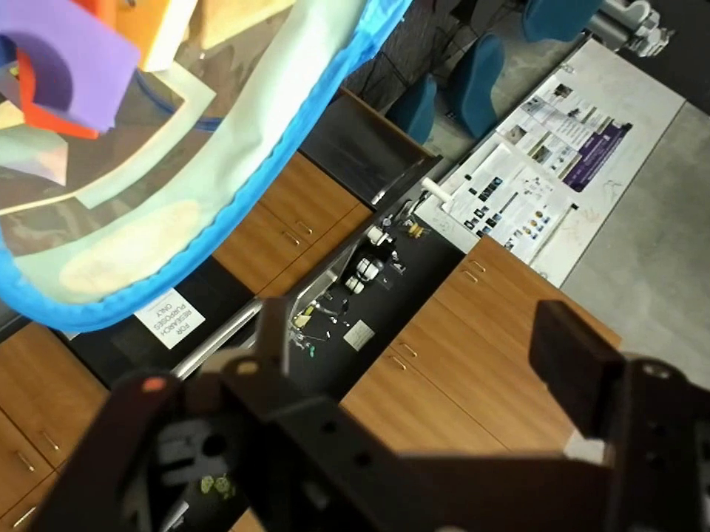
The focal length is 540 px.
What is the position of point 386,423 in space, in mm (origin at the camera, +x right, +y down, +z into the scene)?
(169, 871, 3007)

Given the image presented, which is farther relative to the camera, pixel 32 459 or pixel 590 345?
pixel 32 459

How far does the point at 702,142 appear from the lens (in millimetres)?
5280

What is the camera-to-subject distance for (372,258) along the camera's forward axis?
378.6 cm

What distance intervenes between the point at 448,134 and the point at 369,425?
2606 millimetres

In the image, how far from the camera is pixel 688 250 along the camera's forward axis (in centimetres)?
456.9

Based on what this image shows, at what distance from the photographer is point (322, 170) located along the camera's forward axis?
3.377 metres

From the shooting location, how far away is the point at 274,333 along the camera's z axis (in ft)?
0.436

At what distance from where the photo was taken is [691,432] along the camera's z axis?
0.097m

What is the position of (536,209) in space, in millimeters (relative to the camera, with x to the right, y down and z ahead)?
(1432, -449, 4424)

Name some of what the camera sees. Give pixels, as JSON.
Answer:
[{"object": "purple block", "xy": [92, 52]}]

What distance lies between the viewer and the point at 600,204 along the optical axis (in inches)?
181.38

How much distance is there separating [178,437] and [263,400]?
0.75 inches

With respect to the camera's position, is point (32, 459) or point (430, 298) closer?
point (32, 459)

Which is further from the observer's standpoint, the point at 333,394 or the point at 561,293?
the point at 561,293

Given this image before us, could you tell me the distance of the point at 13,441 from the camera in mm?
2302

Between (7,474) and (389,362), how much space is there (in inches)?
78.11

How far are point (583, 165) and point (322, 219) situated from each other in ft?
8.781
